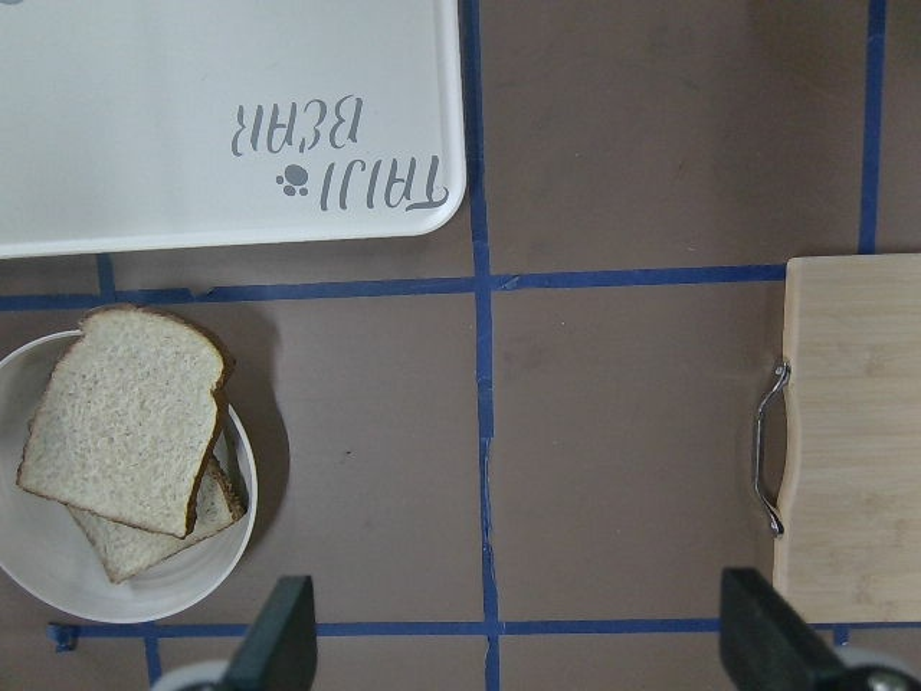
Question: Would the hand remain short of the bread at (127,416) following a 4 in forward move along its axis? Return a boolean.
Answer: True

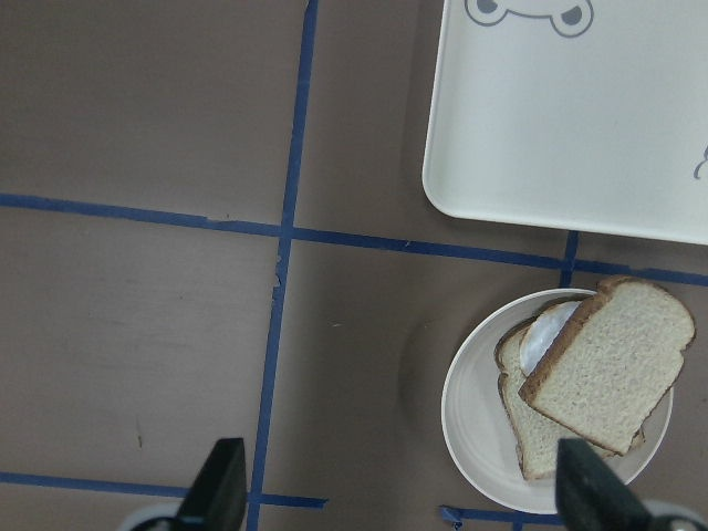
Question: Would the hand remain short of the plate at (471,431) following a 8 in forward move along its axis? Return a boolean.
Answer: True

